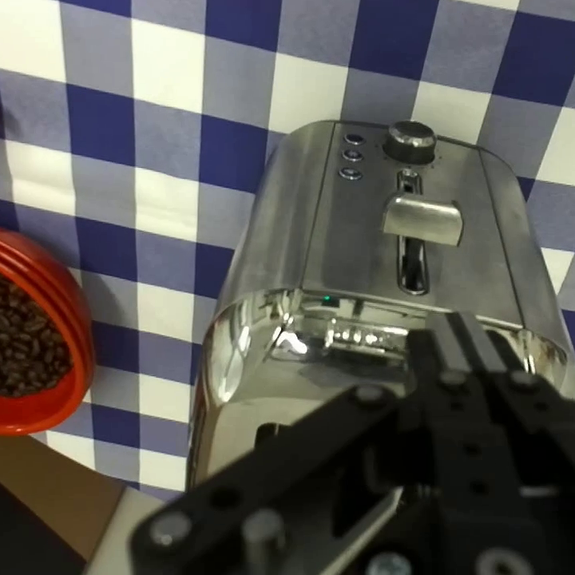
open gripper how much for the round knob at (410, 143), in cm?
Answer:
2.4 centimeters
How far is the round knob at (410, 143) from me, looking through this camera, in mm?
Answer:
287 millimeters
